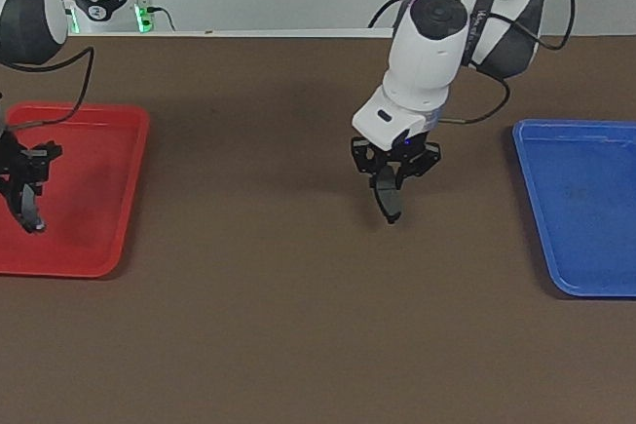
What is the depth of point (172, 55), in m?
1.213
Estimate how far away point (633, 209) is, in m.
1.018
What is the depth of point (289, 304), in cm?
91.0
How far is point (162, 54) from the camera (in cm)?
121.1
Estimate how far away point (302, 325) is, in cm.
89.0
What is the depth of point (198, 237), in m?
0.972
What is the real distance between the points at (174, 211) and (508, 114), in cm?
64.3
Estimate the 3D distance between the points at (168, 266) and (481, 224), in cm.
51.8
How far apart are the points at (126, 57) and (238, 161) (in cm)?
34.9
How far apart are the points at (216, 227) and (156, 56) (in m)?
0.418
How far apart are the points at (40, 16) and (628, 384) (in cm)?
92.0
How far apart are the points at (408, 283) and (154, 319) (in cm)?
39.2
